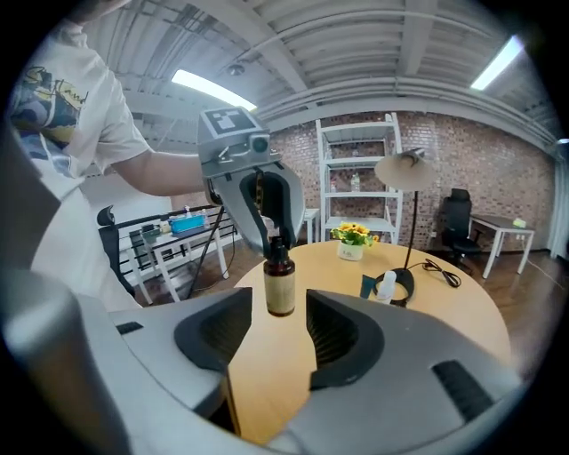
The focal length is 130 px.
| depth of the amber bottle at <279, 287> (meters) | 0.101 |
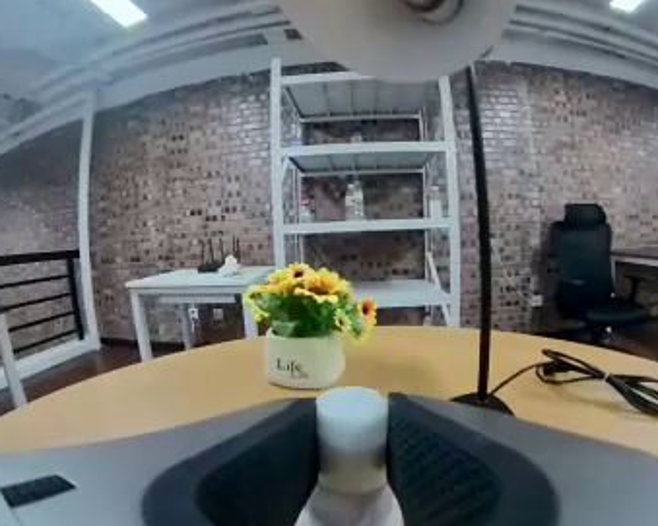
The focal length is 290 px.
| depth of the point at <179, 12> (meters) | 1.961 |
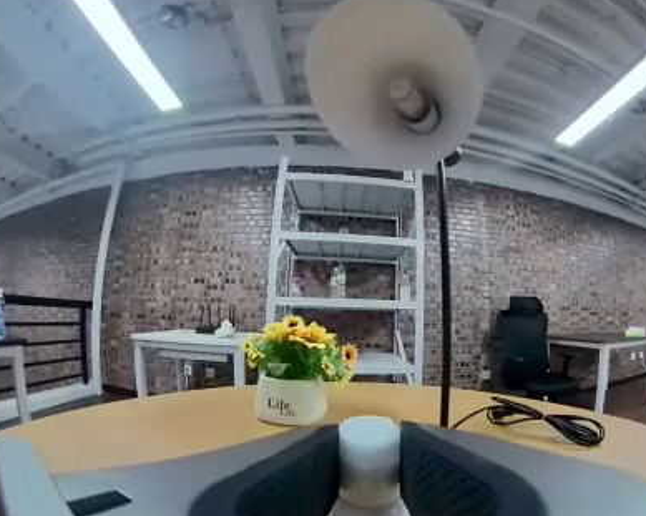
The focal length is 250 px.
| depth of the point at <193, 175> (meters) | 2.683 |
